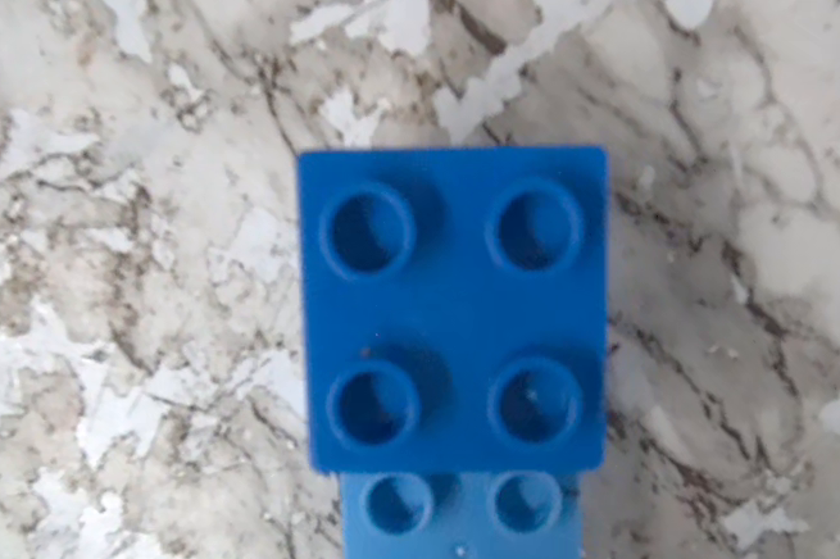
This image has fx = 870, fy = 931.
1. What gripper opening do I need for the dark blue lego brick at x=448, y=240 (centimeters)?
Something like 3.0 centimeters.
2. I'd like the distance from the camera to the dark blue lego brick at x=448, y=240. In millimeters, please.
Approximately 85 millimeters.
